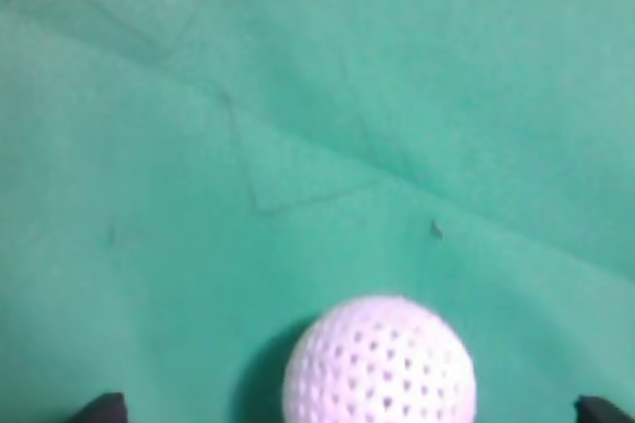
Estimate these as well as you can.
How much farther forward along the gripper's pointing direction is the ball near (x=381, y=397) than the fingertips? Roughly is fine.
1 cm along the approach axis.

